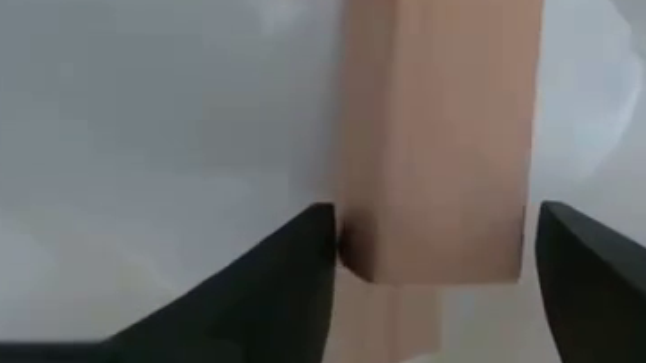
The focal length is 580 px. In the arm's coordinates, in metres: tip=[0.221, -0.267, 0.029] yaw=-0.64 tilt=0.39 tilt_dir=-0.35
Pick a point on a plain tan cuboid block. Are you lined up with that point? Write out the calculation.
Plain tan cuboid block: at (441, 99)
Where the gripper would land: (437, 230)
Offset right in the picture ≈ -0.003 m
Offset up in the picture ≈ 0.027 m
Picture right, in the arm's axes = (cos(yaw), sin(yaw)) = (cos(-0.64), sin(-0.64)) = (0.802, -0.597)
Picture up, in the arm's axes = (-sin(yaw), cos(yaw)) = (0.597, 0.802)
Move = offset right × picture right + offset up × picture up = -0.003 × (0.802, -0.597) + 0.027 × (0.597, 0.802) = (0.014, 0.023) m
Goal = tip + move = (0.221, -0.267) + (0.014, 0.023) = (0.235, -0.244) m
Length of the move = √(0.014² + 0.023²) = 0.027 m
Lined up (within 0.02 m)? 0.027 ≥ 0.02, so no
